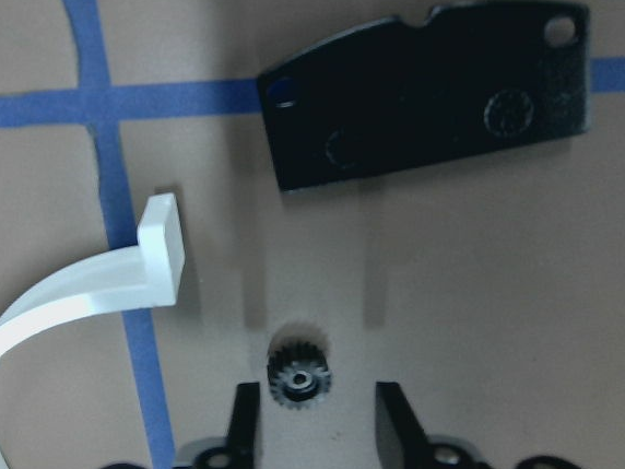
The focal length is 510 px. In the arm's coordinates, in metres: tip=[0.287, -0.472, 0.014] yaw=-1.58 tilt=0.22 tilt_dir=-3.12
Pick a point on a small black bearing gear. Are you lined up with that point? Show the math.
Small black bearing gear: at (298, 368)
Where the gripper would land: (313, 378)
Gap right in the picture ≈ -0.005 m
Gap up in the picture ≈ 0.004 m
Picture right, in the arm's axes = (cos(yaw), sin(yaw)) = (cos(-1.58), sin(-1.58)) = (-0.009, -1.000)
Picture up, in the arm's axes = (-sin(yaw), cos(yaw)) = (1.000, -0.009)
Move = gap right × picture right + gap up × picture up = -0.005 × (-0.009, -1.000) + 0.004 × (1.000, -0.009) = (0.004, 0.005) m
Goal = tip + move = (0.287, -0.472) + (0.004, 0.005) = (0.291, -0.467) m
Length of the move = √(0.004² + 0.005²) = 0.006 m
Lined up (within 0.02 m)? 0.006 < 0.02, so yes
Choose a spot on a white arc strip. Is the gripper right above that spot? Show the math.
White arc strip: at (133, 278)
Where the gripper would land: (313, 378)
Gap right in the picture ≈ -0.053 m
Gap up in the picture ≈ 0.047 m
Picture right, in the arm's axes = (cos(yaw), sin(yaw)) = (cos(-1.58), sin(-1.58)) = (-0.009, -1.000)
Picture up, in the arm's axes = (-sin(yaw), cos(yaw)) = (1.000, -0.009)
Move = gap right × picture right + gap up × picture up = -0.053 × (-0.009, -1.000) + 0.047 × (1.000, -0.009) = (0.047, 0.053) m
Goal = tip + move = (0.287, -0.472) + (0.047, 0.053) = (0.334, -0.419) m
Length of the move = √(0.047² + 0.053²) = 0.071 m
Lined up (within 0.02 m)? 0.071 ≥ 0.02, so no
